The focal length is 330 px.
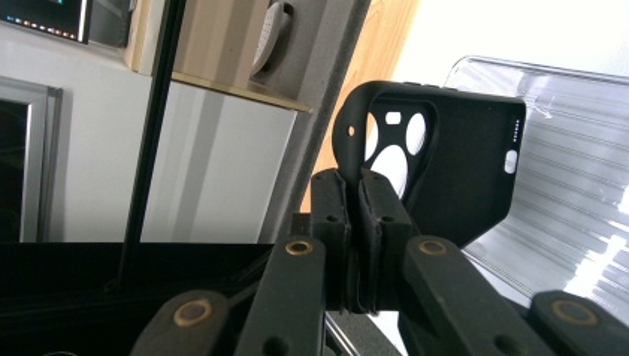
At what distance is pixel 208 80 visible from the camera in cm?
123.2

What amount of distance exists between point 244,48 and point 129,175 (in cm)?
64.4

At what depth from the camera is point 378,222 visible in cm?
7.6

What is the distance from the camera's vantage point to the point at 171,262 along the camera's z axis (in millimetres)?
1139

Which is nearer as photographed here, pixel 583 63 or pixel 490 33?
pixel 583 63

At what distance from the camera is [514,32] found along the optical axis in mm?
234

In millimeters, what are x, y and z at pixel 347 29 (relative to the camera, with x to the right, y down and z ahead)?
(139, -629, 1366)

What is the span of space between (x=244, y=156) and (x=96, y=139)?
0.537m

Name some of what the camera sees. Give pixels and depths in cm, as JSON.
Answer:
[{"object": "black soft phone case", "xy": [453, 171], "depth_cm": 14.9}]

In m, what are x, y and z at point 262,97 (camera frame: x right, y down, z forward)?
(-0.218, -0.334, 1.353)

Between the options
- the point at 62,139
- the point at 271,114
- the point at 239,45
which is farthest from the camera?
the point at 271,114

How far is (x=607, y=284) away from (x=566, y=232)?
0.107 ft

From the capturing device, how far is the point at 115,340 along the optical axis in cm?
103.0

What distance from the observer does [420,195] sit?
134mm

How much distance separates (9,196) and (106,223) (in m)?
0.288

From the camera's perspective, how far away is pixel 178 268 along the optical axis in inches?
45.83

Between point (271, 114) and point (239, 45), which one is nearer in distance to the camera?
point (239, 45)

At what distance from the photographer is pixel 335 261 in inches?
3.17
